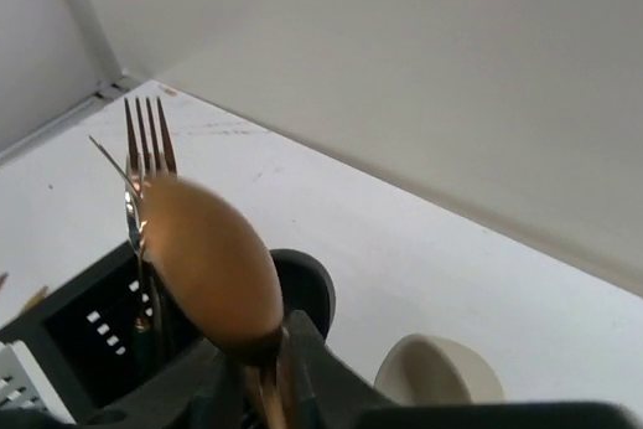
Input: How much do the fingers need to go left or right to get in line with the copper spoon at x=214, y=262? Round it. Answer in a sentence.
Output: To line the gripper up with the copper spoon at x=214, y=262, it needs to move 1 cm left.
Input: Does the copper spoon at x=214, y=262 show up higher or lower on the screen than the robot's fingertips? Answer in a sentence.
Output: In the image, the copper spoon at x=214, y=262 appears higher than the robot's fingertips.
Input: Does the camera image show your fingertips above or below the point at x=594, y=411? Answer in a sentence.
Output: In the camera image, the fingertips are above the point at x=594, y=411.
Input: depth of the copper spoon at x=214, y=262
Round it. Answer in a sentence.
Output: In this image, the depth of the copper spoon at x=214, y=262 is roughly 11 cm.
